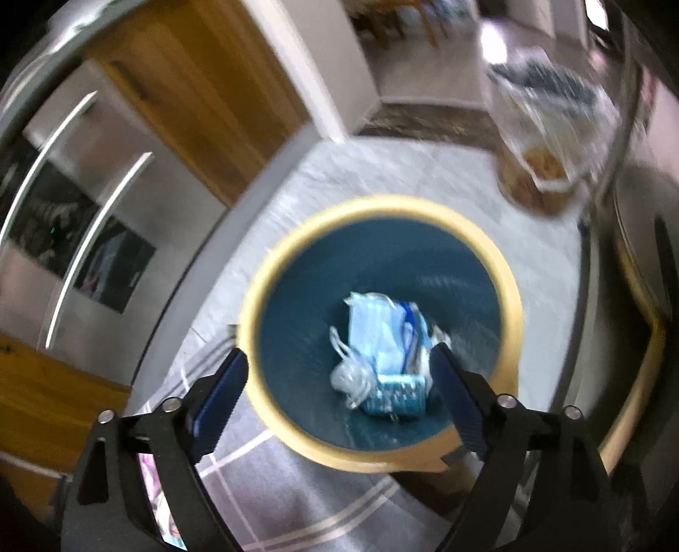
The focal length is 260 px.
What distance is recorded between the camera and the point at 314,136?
0.83 metres

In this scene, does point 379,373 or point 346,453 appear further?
point 379,373

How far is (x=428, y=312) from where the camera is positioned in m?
0.39

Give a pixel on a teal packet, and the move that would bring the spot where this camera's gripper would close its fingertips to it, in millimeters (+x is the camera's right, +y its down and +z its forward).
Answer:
[395, 393], offset (82, 131, 230)

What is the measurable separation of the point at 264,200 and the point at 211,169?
217 millimetres

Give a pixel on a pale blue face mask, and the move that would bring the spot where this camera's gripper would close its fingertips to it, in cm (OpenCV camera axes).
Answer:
(374, 327), offset (4.9, 3.2, 25.0)

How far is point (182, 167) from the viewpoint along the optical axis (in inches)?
19.94

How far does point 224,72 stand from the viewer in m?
0.47

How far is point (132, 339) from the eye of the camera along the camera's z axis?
0.52 m

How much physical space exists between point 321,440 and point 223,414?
0.13 meters

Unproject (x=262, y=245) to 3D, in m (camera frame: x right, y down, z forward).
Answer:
(-0.218, -0.100, 0.709)

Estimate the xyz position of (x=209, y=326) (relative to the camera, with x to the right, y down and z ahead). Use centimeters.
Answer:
(-35.9, 12.5, 64.9)

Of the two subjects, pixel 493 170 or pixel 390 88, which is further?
pixel 390 88

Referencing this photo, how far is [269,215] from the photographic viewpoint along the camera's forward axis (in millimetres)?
757

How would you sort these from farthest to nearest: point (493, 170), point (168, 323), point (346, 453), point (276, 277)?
point (168, 323) → point (493, 170) → point (276, 277) → point (346, 453)

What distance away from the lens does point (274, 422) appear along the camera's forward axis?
191mm

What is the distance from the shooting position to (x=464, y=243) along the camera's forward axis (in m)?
0.23

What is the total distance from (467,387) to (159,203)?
26.08 inches

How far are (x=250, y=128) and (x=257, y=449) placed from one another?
0.74 m
